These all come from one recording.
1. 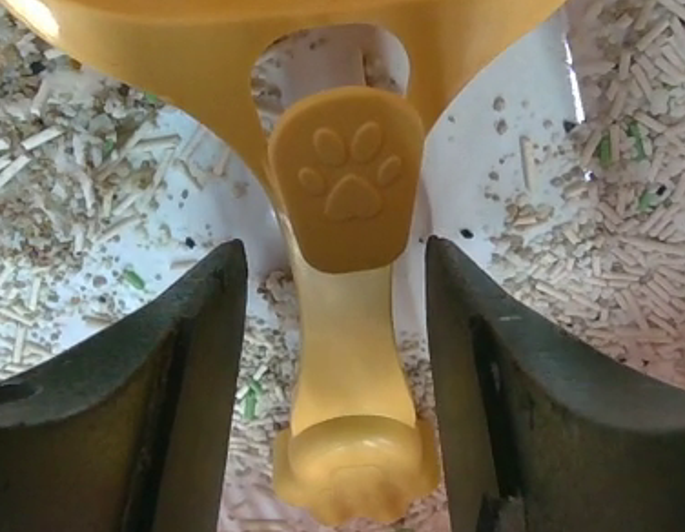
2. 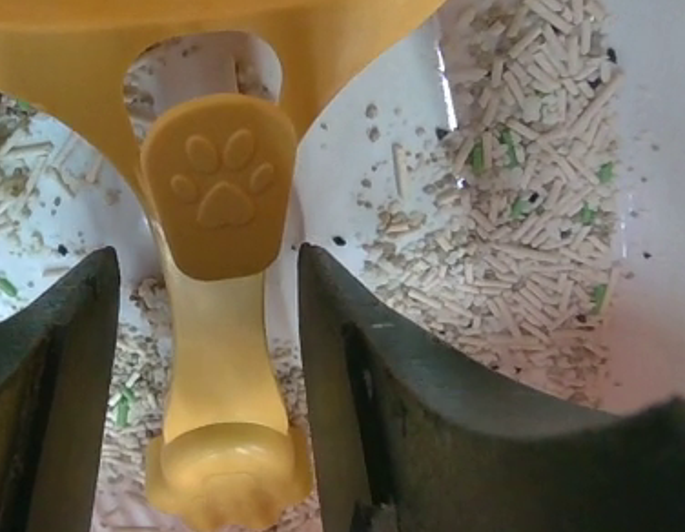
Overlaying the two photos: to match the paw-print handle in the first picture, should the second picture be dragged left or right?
right
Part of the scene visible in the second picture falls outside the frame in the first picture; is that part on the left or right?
right
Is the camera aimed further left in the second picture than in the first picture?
no
